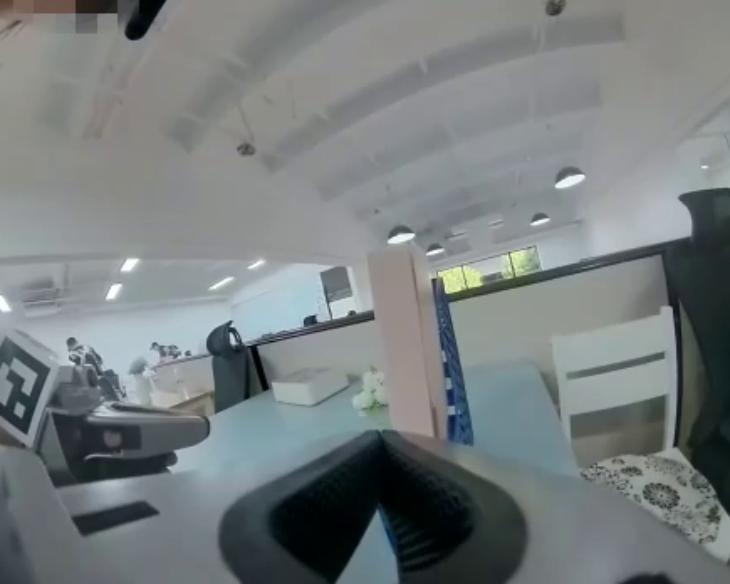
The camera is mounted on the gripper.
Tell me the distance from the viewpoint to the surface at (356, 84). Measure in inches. 106.8 in
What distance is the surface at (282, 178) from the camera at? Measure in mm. 4202 mm
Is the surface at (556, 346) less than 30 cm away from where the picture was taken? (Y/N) N
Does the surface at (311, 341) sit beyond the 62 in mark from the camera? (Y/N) N
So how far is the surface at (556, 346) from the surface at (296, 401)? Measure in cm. 86.3 cm
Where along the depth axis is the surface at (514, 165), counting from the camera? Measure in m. 4.326 m
